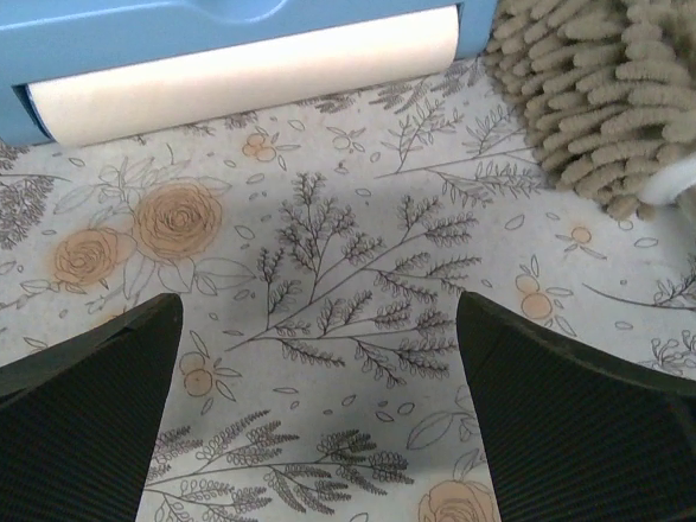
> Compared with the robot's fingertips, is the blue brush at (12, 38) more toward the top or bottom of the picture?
top
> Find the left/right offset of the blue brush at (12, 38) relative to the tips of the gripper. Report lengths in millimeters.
110 mm left
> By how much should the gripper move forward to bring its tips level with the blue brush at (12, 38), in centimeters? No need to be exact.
8 cm
